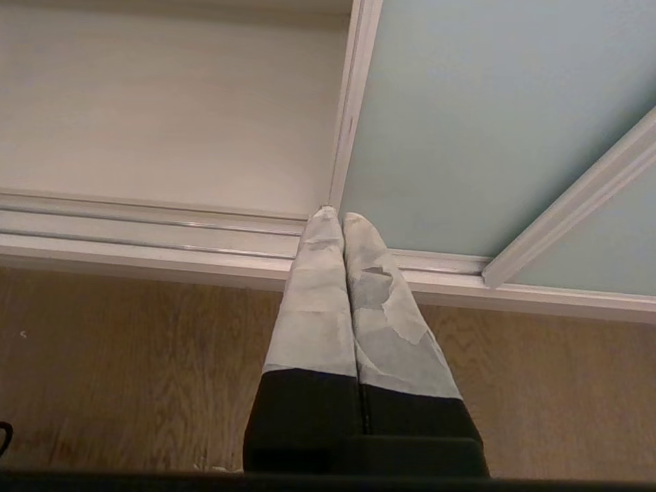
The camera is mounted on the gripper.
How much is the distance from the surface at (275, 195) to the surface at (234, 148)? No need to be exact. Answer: 11 centimeters
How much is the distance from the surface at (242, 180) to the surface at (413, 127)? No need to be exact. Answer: 34 centimeters
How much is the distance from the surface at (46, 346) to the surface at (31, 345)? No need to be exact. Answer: 2 centimeters
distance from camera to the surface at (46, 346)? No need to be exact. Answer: 63 centimeters
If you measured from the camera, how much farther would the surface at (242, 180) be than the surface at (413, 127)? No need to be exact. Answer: 25 centimeters
